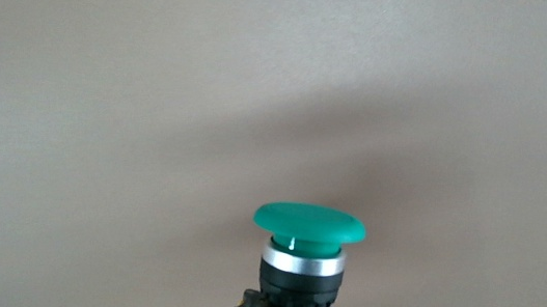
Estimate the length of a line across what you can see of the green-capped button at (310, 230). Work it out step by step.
Actual size ≈ 3.8 cm
Endpoints: (257, 224), (363, 237)
Size in the image = √((363 − 257)² + (237 − 224)²) = 107 px
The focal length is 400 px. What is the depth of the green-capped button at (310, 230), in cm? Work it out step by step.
Depth = focal length × actual size / size in the image = 400 × 3.8 / 107 = 14.2 cm
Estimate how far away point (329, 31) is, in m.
0.300
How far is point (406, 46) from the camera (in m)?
0.301
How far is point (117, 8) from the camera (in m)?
0.300
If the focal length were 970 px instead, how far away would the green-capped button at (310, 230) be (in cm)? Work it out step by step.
Depth = focal length × actual size / size in the image = 970 × 3.8 / 107 = 34.4 cm
